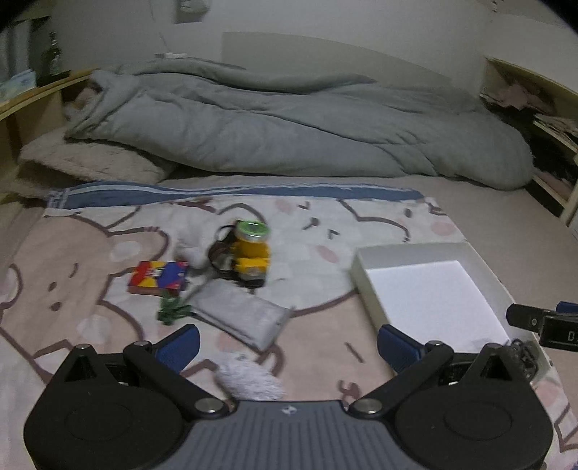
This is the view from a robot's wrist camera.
<question>How far away does the yellow lamp at (251, 253) sit from the point where this was shot? Give it in centimeters. Digits only.</question>
<answer>40.1</answer>
<question>Give me the depth of the cartoon sheet at (325, 231). Give it in centimeters. Digits only.</question>
<answer>51.5</answer>
<question>What's farther from the viewpoint: pixel (436, 390) or the grey pouch at (242, 318)?</question>
<answer>grey pouch at (242, 318)</answer>
<question>please estimate depth for the coloured card box at (159, 278)
Give it in centimeters. Digits only.</question>
<answer>38.1</answer>
